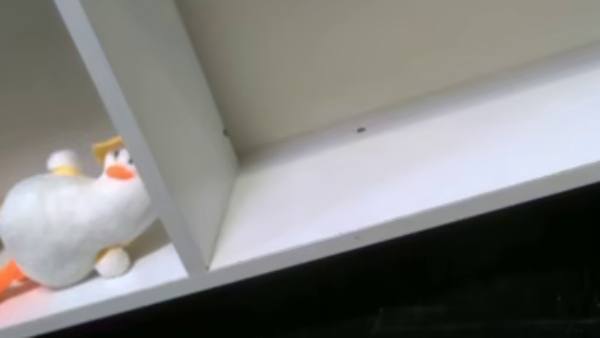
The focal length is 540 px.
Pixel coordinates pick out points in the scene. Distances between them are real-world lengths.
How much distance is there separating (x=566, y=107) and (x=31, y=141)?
40.5 centimetres

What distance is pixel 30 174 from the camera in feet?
1.48

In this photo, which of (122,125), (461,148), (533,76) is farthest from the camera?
(533,76)

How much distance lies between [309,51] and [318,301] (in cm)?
19.2

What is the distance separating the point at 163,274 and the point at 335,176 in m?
0.13

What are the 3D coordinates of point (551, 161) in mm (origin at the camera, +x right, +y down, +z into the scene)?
(137, -4, 290)

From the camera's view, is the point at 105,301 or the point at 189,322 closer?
the point at 105,301

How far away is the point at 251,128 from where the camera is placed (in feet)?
1.48

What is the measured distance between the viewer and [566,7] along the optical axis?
422 millimetres

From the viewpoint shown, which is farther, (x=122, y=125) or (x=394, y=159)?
(x=394, y=159)

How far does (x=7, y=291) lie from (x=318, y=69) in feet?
0.91

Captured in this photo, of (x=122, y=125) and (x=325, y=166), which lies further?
(x=325, y=166)

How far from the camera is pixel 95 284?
330 millimetres

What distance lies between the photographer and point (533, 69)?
0.42 m

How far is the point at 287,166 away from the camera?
409 mm

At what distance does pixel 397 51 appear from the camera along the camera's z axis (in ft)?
1.41

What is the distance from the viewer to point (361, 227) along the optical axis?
0.30 m

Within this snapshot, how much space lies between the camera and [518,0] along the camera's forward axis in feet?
1.37

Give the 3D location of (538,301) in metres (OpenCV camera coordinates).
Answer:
(0.139, 0.077, 0.305)

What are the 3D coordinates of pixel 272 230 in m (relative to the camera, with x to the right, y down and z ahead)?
(-0.017, 0.038, 0.326)

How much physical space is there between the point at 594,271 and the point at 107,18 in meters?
0.30

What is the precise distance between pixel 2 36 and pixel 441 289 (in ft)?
1.23

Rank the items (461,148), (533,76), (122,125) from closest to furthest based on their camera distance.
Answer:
(122,125) < (461,148) < (533,76)
